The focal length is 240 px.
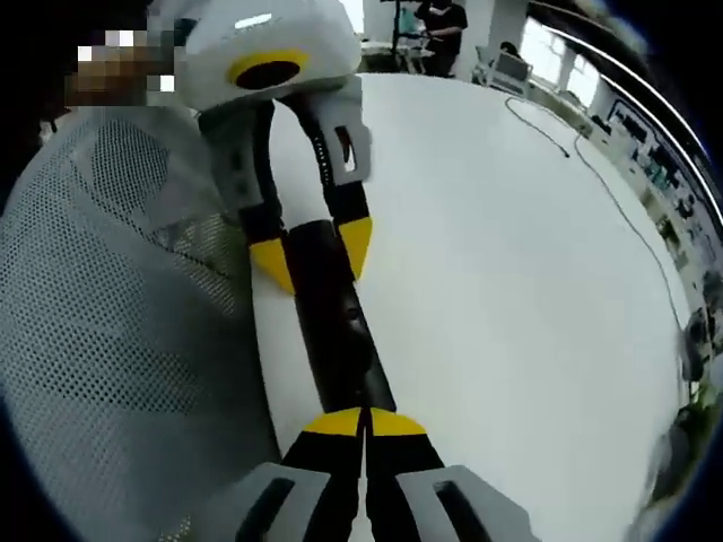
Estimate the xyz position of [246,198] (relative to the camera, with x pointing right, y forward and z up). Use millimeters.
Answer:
(-66, 118, 54)

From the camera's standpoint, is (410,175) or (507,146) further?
(507,146)

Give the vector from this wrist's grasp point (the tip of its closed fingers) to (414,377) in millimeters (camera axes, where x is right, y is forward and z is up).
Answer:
(22, 17, 0)

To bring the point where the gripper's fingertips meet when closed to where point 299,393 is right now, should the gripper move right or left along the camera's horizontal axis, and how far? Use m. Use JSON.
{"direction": "left", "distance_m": 0.051}

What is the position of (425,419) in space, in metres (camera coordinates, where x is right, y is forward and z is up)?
(0.040, 0.133, -0.081)

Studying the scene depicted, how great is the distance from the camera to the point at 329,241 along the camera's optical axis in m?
0.175

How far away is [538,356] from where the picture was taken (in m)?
0.148

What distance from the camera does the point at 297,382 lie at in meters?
0.142

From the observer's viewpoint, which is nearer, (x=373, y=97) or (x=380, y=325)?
(x=380, y=325)

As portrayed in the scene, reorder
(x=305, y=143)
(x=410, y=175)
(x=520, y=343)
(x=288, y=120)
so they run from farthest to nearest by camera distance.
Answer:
(x=288, y=120), (x=305, y=143), (x=410, y=175), (x=520, y=343)

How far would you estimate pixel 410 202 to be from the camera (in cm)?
21.2

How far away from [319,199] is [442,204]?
0.119 metres

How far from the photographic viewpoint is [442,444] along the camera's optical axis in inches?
4.92

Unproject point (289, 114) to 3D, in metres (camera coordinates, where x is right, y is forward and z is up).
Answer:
(-0.124, 0.314, 0.307)

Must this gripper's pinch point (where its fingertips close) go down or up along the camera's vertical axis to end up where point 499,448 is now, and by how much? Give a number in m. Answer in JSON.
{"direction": "down", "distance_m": 0.055}

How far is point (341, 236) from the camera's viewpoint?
5.71 inches

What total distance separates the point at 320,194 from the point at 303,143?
11.6cm

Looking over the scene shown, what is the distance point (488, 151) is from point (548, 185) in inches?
4.21

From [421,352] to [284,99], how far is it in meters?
0.182

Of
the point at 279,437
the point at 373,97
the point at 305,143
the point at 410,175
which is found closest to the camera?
the point at 279,437

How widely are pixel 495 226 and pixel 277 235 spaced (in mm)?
198

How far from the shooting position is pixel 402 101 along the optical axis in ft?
1.155

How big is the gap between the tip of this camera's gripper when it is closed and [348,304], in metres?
0.058

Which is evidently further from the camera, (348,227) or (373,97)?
(373,97)

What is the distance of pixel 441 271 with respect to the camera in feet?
0.587

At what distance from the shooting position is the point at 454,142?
0.275 meters

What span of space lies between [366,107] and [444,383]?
426 millimetres
